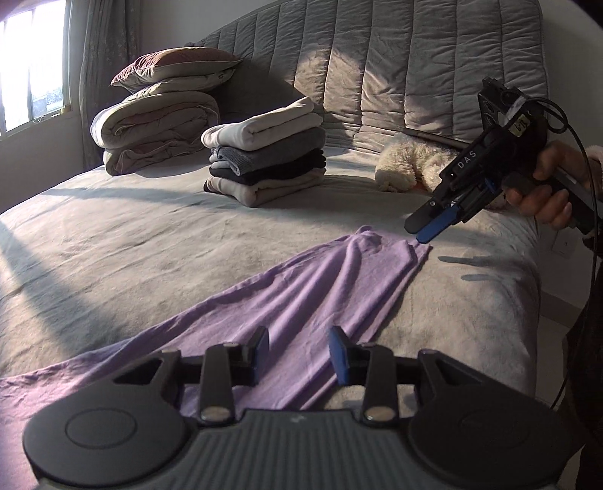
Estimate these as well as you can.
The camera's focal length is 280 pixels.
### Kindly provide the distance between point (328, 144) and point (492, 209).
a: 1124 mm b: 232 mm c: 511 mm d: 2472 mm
c

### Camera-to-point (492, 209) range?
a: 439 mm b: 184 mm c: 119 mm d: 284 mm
a

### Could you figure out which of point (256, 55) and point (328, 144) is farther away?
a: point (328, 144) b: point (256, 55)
b

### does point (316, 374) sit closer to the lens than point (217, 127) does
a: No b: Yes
b

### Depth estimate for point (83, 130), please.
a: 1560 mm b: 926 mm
a

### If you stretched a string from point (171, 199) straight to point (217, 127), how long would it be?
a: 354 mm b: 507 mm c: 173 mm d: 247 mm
c

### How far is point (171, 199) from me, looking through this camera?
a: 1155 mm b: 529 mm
b

